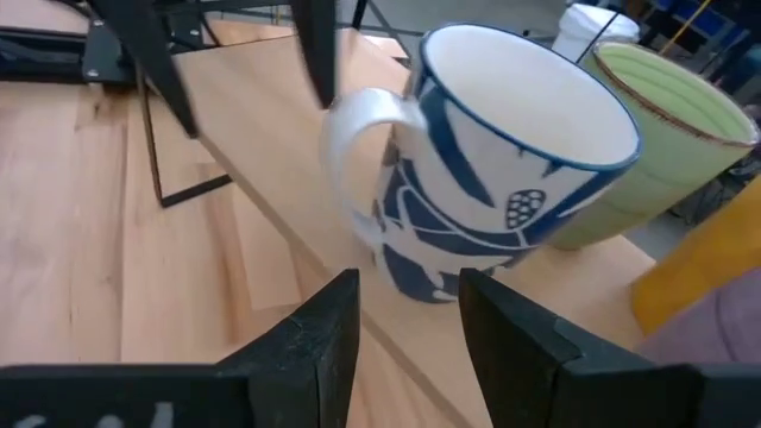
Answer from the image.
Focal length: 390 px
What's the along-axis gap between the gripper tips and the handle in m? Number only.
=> 0.030
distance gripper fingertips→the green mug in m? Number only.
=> 0.149
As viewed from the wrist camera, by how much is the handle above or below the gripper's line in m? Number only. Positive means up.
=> 0.045
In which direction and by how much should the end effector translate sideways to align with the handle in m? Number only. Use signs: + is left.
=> 0.013
